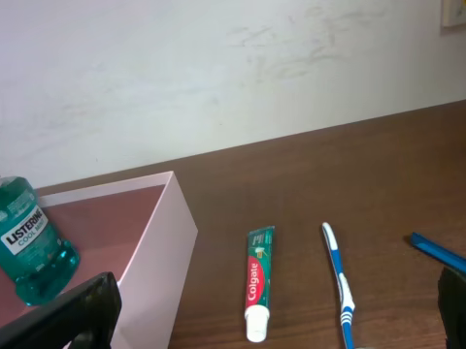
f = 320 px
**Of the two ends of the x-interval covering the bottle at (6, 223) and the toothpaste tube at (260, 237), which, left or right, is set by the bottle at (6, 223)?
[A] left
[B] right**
[A]

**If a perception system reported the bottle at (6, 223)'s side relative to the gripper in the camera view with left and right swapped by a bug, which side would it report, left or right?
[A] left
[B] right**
[B]

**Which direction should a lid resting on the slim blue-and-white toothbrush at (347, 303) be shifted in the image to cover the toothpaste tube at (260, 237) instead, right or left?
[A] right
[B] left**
[B]

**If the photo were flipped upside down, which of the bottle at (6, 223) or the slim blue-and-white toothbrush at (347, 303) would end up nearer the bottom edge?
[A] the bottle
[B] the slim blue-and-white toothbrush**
[A]

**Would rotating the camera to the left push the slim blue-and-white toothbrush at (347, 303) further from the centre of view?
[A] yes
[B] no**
[A]

